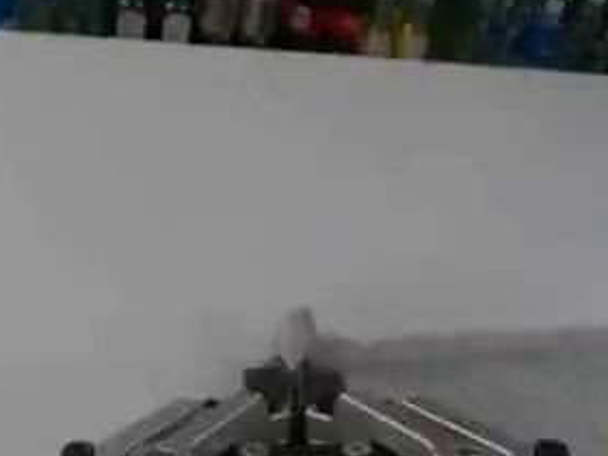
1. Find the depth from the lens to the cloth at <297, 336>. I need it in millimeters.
236 millimeters.
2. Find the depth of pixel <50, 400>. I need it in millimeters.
208 millimeters.
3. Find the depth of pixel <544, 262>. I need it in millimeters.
316 millimeters.
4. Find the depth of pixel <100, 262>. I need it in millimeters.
257 millimeters.
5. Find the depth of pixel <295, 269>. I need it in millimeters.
277 millimeters.
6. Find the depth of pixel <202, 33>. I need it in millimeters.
1177 millimeters.
